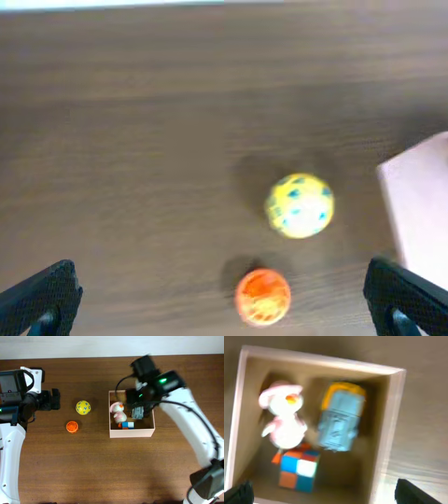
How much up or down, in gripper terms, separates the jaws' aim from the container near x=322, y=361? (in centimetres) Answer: up: 5.7
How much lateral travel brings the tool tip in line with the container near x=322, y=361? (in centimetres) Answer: right: 0.1
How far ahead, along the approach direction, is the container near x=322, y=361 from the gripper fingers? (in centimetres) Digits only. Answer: 14.2
